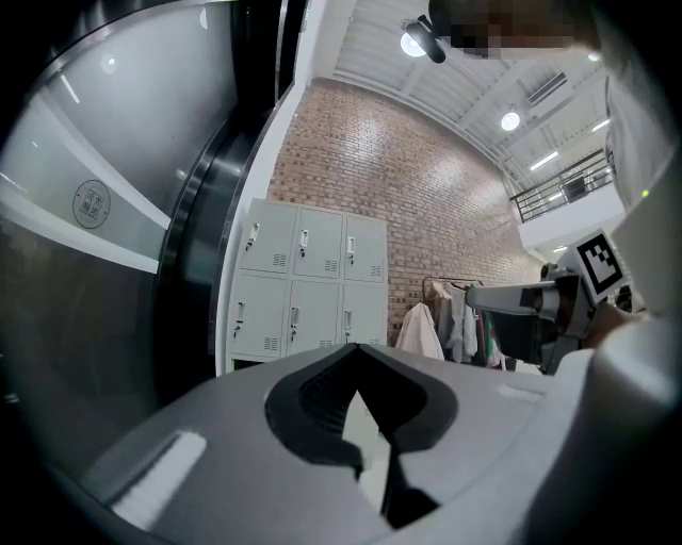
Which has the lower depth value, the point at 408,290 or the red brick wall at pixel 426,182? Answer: the point at 408,290
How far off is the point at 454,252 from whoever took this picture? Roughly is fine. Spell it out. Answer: one hundred eighty-eight centimetres
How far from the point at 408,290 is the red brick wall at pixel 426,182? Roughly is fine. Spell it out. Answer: one hundred sixty-three centimetres
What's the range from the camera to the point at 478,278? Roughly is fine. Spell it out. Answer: two hundred centimetres
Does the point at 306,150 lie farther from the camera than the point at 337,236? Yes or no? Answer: yes
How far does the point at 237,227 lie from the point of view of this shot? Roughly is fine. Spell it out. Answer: seventy-one centimetres
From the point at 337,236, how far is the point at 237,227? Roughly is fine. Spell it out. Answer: fifty-three centimetres
